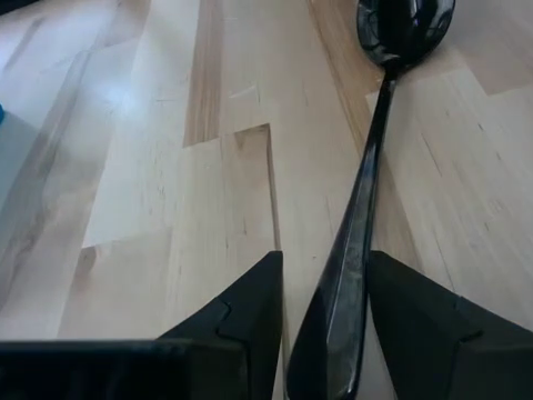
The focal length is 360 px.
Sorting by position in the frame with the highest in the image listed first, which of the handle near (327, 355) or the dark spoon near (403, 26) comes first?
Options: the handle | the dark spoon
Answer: the dark spoon
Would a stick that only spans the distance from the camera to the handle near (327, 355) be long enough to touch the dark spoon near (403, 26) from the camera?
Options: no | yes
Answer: no
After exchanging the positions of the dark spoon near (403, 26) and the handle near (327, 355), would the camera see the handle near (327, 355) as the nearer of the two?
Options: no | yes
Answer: no
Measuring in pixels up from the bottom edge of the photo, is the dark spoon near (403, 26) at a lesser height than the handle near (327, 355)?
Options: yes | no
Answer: no
